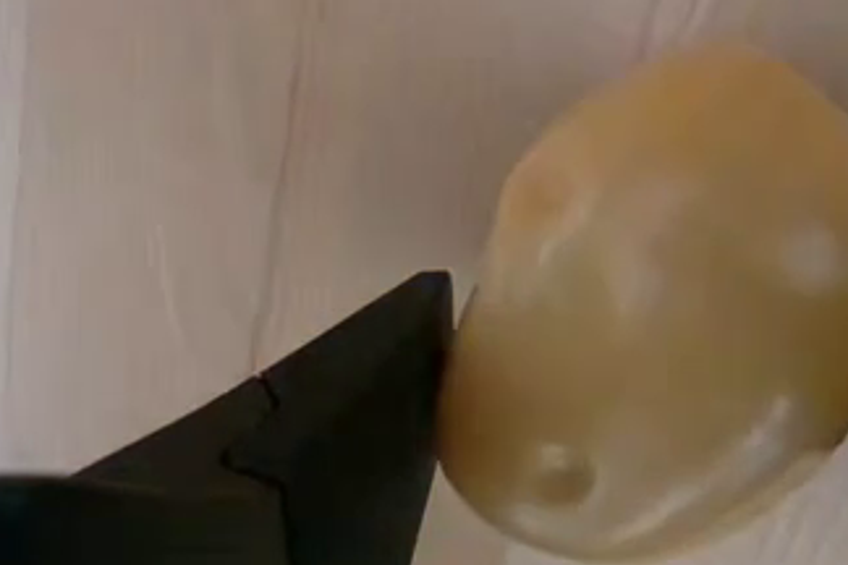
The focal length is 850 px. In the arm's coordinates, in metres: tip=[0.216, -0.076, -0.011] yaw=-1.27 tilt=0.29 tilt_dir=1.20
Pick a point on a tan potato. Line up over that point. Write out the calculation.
Tan potato: at (673, 304)
Where the gripper would land: (628, 307)
Gap right in the picture ≈ 0.008 m
Gap up in the picture ≈ 0.011 m
Picture right, in the arm's axes = (cos(yaw), sin(yaw)) = (cos(-1.27), sin(-1.27)) = (0.296, -0.955)
Picture up, in the arm's axes = (-sin(yaw), cos(yaw)) = (0.955, 0.296)
Move = gap right × picture right + gap up × picture up = 0.008 × (0.296, -0.955) + 0.011 × (0.955, 0.296) = (0.013, -0.004) m
Target = tip + move = (0.216, -0.076) + (0.013, -0.004) = (0.229, -0.080) m
Distance to move = √(0.013² + (-0.004)²) = 0.014 m
Lined up to begin with (within 0.02 m)? 0.014 < 0.02, so yes
